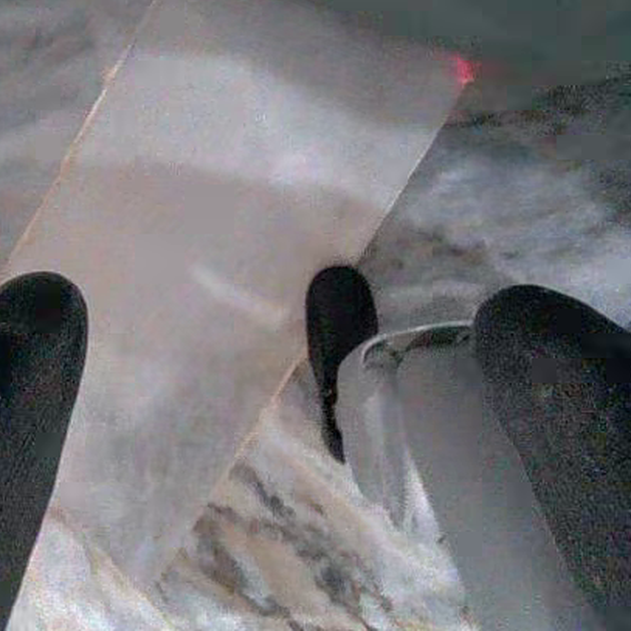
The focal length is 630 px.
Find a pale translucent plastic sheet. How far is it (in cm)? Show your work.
Position in the image: (256, 134)
Opposite edges: (50, 193), (303, 324)
Apparent size = sqrt((303 - 50)^2 + (324 - 193)^2) = 285 px
True size: about 29.3 cm
Depth = focal length * true size / apparent size = 630 * 29.3 / 285 = 64.8 cm
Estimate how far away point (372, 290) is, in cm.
62.4
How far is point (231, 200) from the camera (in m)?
0.633
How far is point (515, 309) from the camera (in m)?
0.095
